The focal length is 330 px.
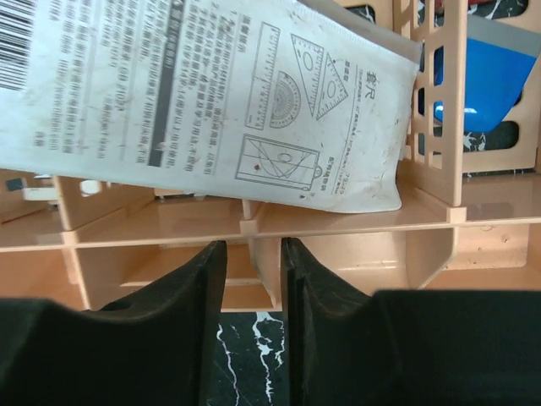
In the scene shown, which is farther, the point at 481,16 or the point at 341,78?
the point at 481,16

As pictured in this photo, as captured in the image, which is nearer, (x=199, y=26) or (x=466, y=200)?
(x=199, y=26)

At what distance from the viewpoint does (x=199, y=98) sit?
0.108 metres

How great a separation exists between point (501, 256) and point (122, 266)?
23.1 centimetres

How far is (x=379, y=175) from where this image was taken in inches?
6.10

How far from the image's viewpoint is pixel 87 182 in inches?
6.44

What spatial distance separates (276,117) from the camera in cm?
12.1

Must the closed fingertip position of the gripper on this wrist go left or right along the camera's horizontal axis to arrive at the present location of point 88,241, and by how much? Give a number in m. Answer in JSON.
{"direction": "left", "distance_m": 0.072}

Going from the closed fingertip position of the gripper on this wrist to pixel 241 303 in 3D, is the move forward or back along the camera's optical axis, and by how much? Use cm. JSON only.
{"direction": "forward", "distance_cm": 5.1}

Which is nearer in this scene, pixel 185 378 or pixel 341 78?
pixel 185 378

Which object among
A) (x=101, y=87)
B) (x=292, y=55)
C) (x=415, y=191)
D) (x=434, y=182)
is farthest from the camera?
(x=415, y=191)

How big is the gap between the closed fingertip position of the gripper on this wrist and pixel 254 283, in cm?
7.6

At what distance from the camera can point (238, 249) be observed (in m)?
0.235

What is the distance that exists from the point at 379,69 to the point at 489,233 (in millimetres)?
137

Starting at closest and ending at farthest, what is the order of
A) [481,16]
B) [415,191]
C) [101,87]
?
[101,87]
[415,191]
[481,16]

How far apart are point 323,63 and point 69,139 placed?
91 mm

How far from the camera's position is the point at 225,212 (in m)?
0.176

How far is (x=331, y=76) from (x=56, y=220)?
0.550 ft

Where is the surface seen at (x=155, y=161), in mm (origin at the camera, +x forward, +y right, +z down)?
(107, -37, -14)

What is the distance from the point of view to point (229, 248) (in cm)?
23.8

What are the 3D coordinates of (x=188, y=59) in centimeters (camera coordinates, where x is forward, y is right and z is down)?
(10.5, -2.6, -4.6)

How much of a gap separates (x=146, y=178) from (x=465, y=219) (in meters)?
0.116

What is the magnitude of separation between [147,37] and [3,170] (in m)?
0.165

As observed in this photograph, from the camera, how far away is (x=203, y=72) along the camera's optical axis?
107 millimetres

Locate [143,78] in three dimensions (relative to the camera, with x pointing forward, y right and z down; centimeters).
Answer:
(10.0, -3.9, -3.9)

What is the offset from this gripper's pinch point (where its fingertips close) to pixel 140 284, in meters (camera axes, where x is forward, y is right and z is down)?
(0.030, -0.062, 0.026)

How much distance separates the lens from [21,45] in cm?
8.7
